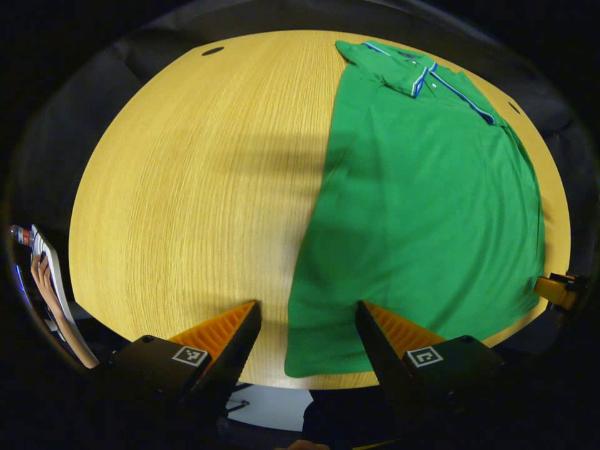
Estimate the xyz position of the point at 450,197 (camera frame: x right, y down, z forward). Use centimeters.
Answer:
(16.1, -3.5, 16.9)

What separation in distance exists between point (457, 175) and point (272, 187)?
0.208m

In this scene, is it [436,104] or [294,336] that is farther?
[436,104]

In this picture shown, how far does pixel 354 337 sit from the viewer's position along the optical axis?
149 mm

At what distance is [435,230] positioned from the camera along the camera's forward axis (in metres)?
0.165

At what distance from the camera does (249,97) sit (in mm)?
210

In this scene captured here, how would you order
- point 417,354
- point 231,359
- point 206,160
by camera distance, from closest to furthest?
point 417,354, point 231,359, point 206,160

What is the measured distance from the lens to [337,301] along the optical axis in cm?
15.8

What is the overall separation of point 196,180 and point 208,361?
0.183 meters

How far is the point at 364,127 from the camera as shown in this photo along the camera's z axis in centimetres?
18.7

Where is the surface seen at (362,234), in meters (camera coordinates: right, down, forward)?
(0.054, 0.009, 0.166)

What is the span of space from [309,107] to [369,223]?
0.552ft

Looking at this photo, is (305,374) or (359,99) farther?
(359,99)

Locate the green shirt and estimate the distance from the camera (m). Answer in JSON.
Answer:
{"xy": [428, 207], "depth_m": 0.169}

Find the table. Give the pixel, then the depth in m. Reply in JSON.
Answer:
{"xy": [177, 187], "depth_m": 0.184}

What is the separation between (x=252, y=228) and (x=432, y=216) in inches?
6.83

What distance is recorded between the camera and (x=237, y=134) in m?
0.197

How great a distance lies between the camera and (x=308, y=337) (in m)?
0.155

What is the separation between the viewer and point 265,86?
0.214m
